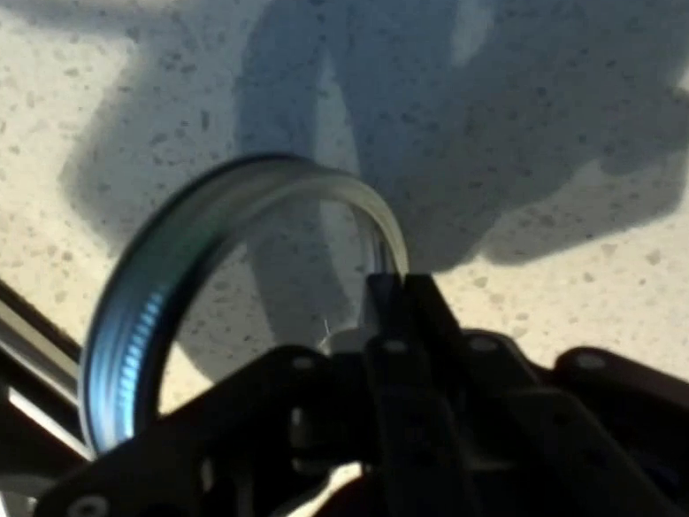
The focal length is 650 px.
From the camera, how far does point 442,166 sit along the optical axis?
178 mm

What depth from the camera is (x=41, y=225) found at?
0.542 ft

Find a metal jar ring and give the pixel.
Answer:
(159, 283)

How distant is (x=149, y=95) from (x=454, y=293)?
3.95 inches

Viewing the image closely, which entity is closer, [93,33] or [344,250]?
[93,33]

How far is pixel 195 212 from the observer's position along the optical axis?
129mm

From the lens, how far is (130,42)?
155mm

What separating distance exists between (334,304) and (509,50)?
0.267 ft

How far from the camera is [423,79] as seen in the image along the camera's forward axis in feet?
0.556

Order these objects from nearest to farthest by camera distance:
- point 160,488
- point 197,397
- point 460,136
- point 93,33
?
point 160,488, point 197,397, point 93,33, point 460,136

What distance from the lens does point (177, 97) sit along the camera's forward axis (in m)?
0.161

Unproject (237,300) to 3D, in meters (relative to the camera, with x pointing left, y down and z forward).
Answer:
(0.030, 0.012, 0.181)

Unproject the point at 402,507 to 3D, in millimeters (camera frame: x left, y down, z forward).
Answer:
(-7, 29, 78)

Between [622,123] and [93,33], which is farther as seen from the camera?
[622,123]

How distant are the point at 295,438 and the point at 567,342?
110 mm

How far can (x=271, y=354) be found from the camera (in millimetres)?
122

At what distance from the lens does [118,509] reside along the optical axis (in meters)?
0.083

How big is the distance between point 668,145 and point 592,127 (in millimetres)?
23
